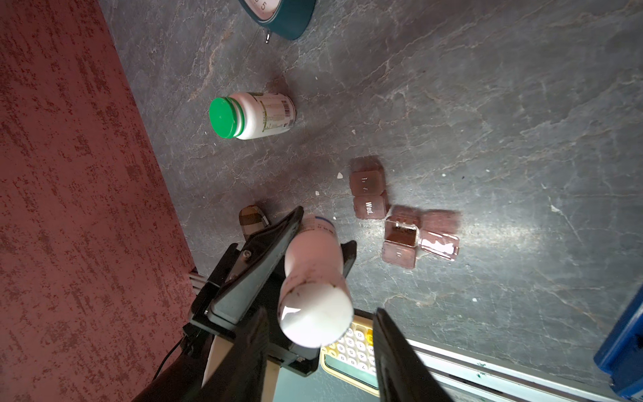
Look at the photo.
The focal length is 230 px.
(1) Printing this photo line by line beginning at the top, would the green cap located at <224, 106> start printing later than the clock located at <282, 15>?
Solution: Yes.
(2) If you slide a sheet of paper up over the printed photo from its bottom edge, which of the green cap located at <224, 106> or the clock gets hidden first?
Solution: The green cap.
